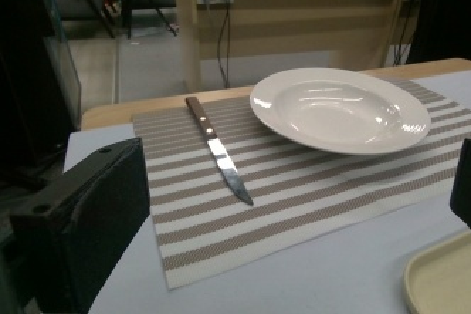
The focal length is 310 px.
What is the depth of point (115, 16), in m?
3.113
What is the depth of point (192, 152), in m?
0.333
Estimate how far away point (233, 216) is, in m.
0.263
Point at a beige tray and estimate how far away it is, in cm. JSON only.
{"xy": [460, 279], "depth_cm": 22.2}
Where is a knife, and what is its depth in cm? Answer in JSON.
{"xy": [227, 168], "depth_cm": 31.0}
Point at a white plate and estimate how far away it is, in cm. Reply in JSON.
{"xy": [336, 110], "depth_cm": 41.4}
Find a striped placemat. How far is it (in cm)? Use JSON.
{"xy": [319, 191], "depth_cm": 29.5}
